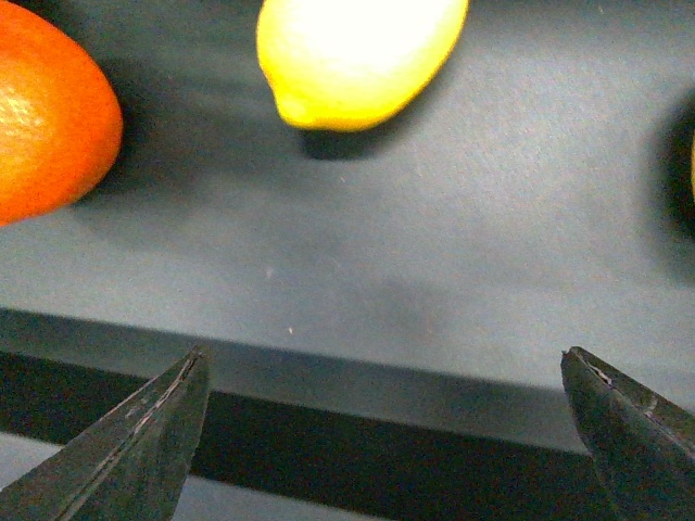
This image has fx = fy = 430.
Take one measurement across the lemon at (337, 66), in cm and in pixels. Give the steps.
Physical span ≈ 6.6 cm
Edge pixels: (260, 66), (441, 66)
Span in pixels = 441 − 260 = 181 px
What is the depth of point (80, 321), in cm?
23.6
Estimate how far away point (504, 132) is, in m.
0.189
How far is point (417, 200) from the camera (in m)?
0.199
